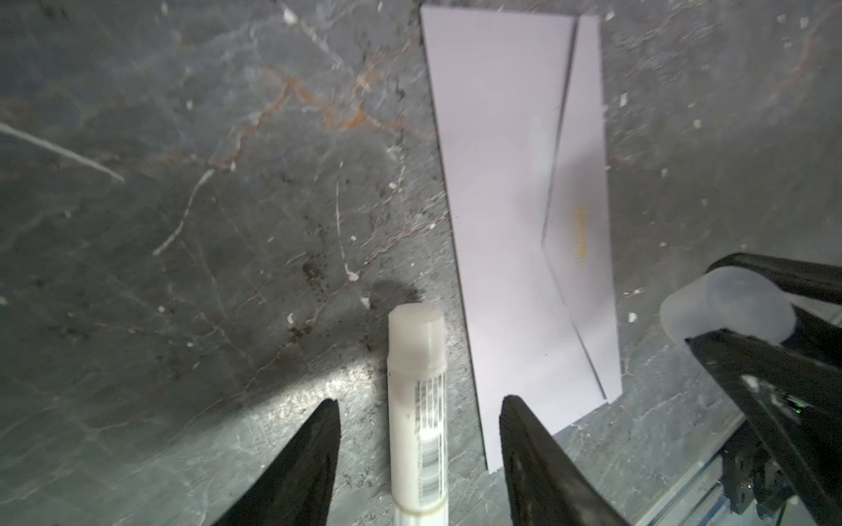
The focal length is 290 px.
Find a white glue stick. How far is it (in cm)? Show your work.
Location: (417, 364)
Endpoints: (388, 415), (446, 414)
Size in the image = √((446 - 388)² + (415 - 414)²) = 58 px
True size ≈ 2.5 cm
Depth = focal length × true size / size in the image = 290 × 2.5 / 58 = 12.5 cm
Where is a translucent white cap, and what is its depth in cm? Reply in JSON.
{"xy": [724, 309], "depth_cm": 9.4}
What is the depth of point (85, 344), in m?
0.093
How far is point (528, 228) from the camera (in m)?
0.158
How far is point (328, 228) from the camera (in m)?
0.119
